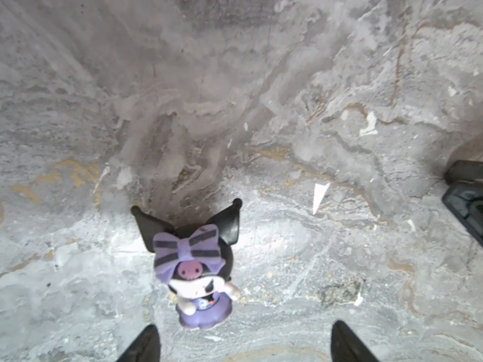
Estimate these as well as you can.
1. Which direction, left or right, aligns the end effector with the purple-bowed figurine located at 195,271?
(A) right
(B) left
(B)
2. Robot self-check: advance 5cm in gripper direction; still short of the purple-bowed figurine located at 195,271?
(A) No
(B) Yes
(A)
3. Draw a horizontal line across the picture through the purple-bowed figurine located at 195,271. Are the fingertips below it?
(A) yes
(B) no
(A)
